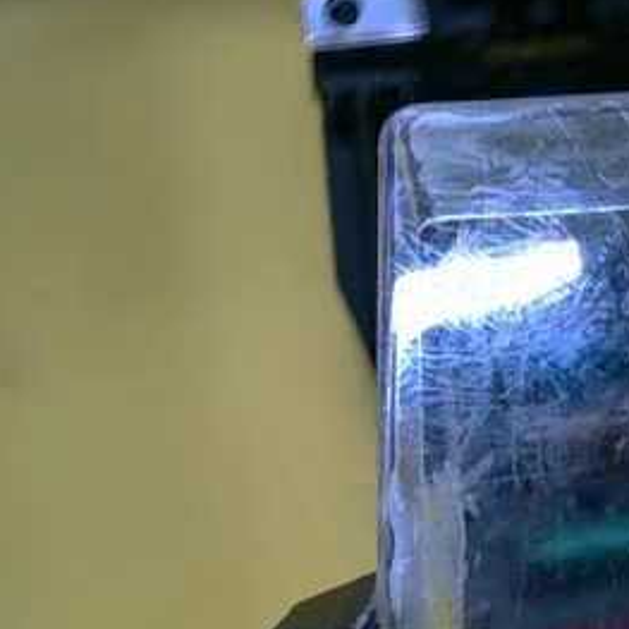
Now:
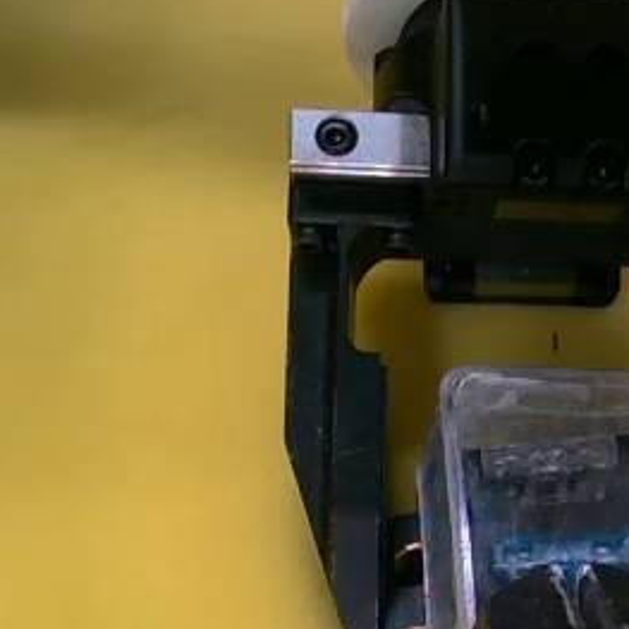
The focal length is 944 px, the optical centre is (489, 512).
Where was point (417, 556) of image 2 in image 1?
moved
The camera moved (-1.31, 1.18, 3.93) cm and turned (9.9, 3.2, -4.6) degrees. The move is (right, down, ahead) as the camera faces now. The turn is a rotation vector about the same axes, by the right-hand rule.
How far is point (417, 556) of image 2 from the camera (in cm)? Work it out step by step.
Match in image 1: it moved, so can't triangulate
Depth by eye: about 14.5 cm
